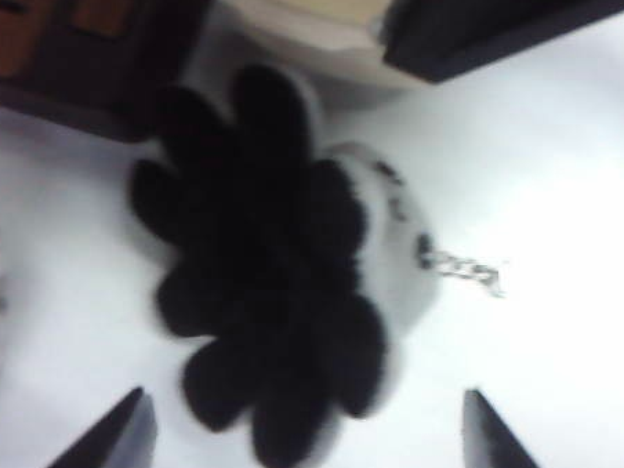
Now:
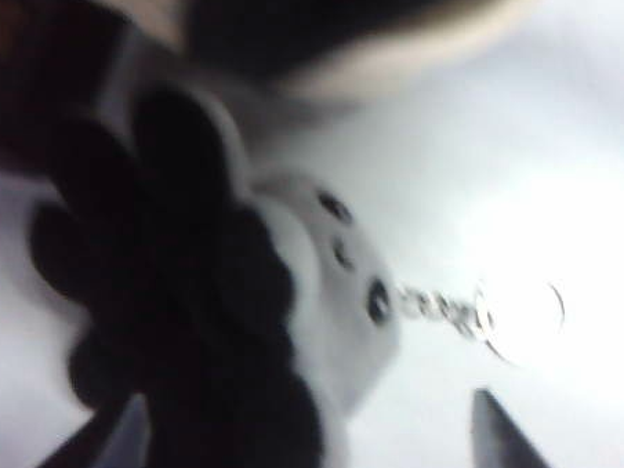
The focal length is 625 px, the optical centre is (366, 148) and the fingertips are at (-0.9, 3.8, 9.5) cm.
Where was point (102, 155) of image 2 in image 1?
[202, 118]
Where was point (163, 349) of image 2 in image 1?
[246, 279]
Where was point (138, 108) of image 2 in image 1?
[235, 78]
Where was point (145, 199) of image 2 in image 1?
[237, 154]
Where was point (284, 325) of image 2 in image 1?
[356, 254]
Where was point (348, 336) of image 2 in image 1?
[402, 274]
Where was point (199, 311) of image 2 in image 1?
[282, 244]
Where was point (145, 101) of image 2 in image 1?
[244, 73]
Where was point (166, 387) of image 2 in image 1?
[244, 308]
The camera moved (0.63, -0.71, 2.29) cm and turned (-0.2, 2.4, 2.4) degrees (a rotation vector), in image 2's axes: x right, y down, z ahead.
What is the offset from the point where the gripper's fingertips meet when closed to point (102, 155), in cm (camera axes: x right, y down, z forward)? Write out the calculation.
In image 1: (202, 118)
Lens distortion: small
With the camera's turn undone = (202, 118) rotated by (0.2, -2.4, -2.4) degrees = (172, 123)
Parallax in x = 172 − 102 = 70 px
Pixels from centre = 172 − 366 = -194 px
Depth = (focal length × move right − pixels from centre × move ahead) ÷ parallax = (625 × 0.63 − (-194) × 2.29) ÷ 70 = (393.75 − (-444.26)) ÷ 70 = 838.01 ÷ 70 = 12.0 cm
Right of the camera = (x − centre x) × depth ÷ focal length = (102 − 366) × 12.0 ÷ 625 = -5.1 cm
Down from the camera = (y − centre y) × depth ÷ focal length = (155 − 148) × 12.0 ÷ 625 = 0.1 cm
Offset = (right, down, depth) − fingertips = (-5.1, 0.1, 12.0) − (-0.9, 3.8, 9.5) = (-4.2, -3.7, 2.5) cm
Would closing now pinch that exact spot? no
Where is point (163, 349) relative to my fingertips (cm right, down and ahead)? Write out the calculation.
In image 1: (246, 279)
Lens distortion: small
With the camera's turn undone = (246, 279) rotated by (0.2, -2.4, -2.4) degrees = (224, 283)
Parallax in y = 283 − 349 = -66 px
Pixels from centre = 283 − 148 = 135 px
Depth = (focal length × move down − pixels from centre × move ahead) ÷ parallax = (625 × (-0.71) − 135 × 2.29) ÷ (-66) = (-443.75 − 309.15) ÷ (-66) = -752.9 ÷ (-66) = 11.4 cm
Right of the camera = (x − centre x) × depth ÷ focal length = (163 − 366) × 11.4 ÷ 625 = -3.7 cm
Down from the camera = (y − centre y) × depth ÷ focal length = (349 − 148) × 11.4 ÷ 625 = 3.7 cm
Offset = (right, down, depth) − fingertips = (-3.7, 3.7, 11.4) − (-0.9, 3.8, 9.5) = (-2.8, -0.1, 1.9) cm
Would closing now pinch that exact spot? no
